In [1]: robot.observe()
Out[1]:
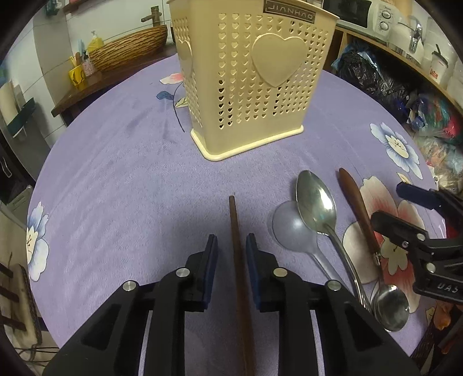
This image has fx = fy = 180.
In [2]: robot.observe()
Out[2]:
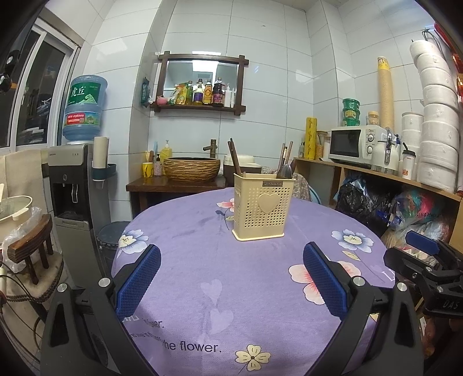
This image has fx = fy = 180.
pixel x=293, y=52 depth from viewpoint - 51 in
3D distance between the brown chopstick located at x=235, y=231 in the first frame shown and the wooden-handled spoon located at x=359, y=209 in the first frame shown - 5 in
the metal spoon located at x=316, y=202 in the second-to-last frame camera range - 5 in
